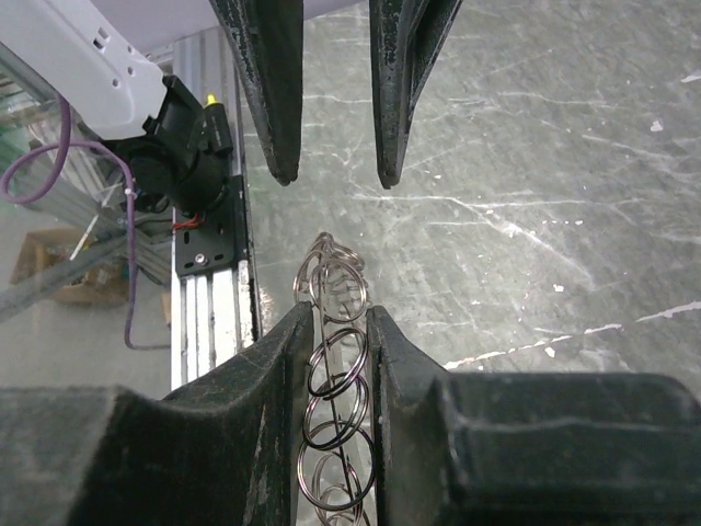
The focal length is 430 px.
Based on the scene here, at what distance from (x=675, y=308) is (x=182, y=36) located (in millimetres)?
704

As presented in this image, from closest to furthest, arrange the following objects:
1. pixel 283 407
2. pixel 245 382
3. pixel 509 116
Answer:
pixel 245 382 → pixel 283 407 → pixel 509 116

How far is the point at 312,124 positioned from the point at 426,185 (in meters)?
0.167

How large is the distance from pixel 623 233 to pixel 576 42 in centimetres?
24.7

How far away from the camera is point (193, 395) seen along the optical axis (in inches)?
2.99

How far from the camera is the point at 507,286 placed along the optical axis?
396 millimetres

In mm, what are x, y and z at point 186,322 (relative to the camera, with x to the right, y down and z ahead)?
(-179, 65, 448)

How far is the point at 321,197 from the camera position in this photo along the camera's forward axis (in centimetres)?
47.6

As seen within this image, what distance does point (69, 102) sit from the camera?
0.330 meters

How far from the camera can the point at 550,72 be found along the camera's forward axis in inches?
18.96

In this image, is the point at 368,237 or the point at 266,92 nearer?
the point at 266,92

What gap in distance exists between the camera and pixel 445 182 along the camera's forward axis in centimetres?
45.3

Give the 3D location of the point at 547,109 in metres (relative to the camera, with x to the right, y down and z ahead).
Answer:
(0.204, -0.164, 0.464)

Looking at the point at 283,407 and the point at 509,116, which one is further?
the point at 509,116

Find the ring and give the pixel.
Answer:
(336, 378)

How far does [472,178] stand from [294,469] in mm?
389

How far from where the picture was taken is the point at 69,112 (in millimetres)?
365

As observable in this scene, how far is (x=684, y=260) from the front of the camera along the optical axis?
374 millimetres
